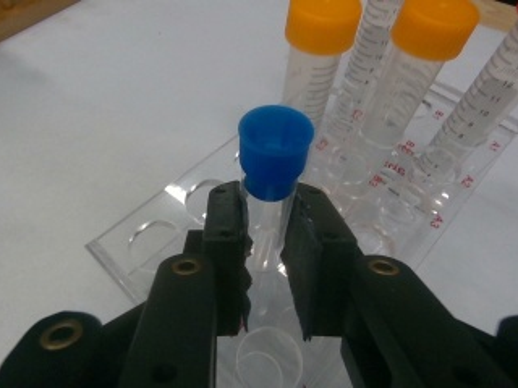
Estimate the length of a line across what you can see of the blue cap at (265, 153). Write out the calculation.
Physical size ≈ 1.2 cm
Opposite edges: (240, 153), (306, 153)
Apparent size = 306 - 240 = 66 px
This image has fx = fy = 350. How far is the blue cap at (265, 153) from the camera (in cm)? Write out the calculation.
Depth = focal length * physical size / apparent size = 350 * 1.2 / 66 = 6.4 cm
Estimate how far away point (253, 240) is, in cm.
8.9
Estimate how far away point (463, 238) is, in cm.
19.5
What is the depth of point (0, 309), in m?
0.169
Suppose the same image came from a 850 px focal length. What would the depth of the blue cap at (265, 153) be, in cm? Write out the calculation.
Depth = focal length * physical size / apparent size = 850 * 1.2 / 66 = 15.5 cm
